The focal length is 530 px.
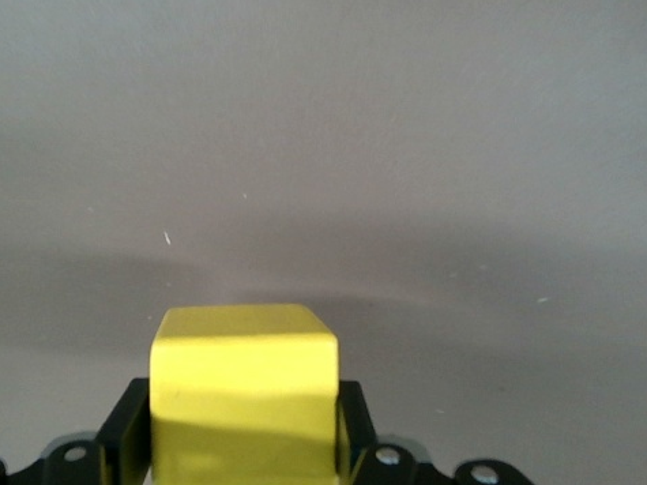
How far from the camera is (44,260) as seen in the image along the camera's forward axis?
0.817ft

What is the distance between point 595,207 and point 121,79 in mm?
234

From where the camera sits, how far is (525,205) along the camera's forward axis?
262mm

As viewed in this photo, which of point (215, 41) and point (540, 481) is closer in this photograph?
point (215, 41)

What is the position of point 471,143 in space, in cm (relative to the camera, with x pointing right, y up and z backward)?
(7.0, 4.7, -25.2)

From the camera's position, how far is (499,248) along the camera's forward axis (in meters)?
0.266

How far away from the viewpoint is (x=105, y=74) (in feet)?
0.754

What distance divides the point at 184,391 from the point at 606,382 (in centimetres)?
24.2

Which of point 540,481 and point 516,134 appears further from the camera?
point 540,481

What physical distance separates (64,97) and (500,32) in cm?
20.1

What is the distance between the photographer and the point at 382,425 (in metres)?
0.286

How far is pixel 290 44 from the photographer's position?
23.3cm

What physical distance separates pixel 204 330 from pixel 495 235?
16.6 cm

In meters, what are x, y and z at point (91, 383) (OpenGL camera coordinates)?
(-0.120, -0.073, -0.267)

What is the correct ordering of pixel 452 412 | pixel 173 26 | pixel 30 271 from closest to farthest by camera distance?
pixel 173 26 → pixel 30 271 → pixel 452 412

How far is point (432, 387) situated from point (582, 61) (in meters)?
0.174

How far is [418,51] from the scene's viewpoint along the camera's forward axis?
9.41 inches

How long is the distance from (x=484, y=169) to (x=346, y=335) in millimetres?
106

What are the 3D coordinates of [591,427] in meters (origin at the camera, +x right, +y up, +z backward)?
(0.143, -0.098, -0.296)

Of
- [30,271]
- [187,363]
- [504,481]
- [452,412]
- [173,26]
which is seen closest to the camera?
[504,481]

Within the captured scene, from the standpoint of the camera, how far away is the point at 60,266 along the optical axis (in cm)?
25.0

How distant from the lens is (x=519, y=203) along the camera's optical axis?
26.1 centimetres

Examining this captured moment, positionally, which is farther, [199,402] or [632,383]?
[632,383]
